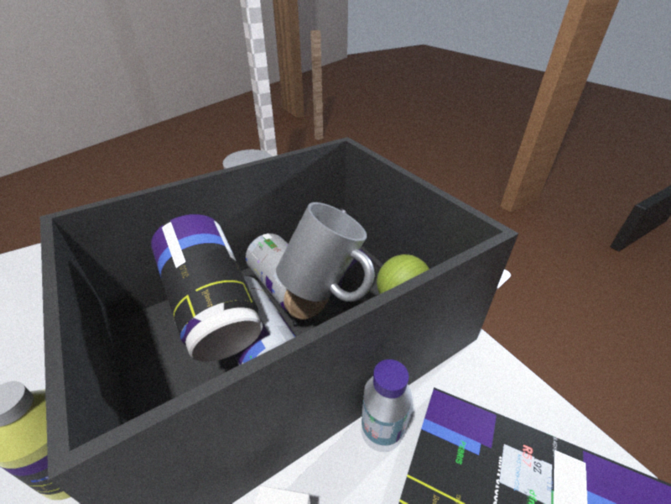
Please tell me the depth of the jar at <205, 288> as seen from the camera. A rough figure will do.
340 millimetres

distance camera the mug at <324, 255>
A rough figure will do.
365 millimetres

From this vantage point, how far off is the bottle at <386, 406>? A rough figure will do.
313 millimetres

The spot at <132, 167> farther than the spot at <368, 385> by? A rough figure will do.
2042 millimetres

How far off is the jar at <205, 288> from the bottle at <386, 406>? A rough figure will do.
196 millimetres

Quick one: the spot at <377, 314> or the spot at <338, 401>, which is farther out from the camera?
the spot at <338, 401>

i need the depth for the spot at <660, 356>
A rough figure will do.
1240 millimetres

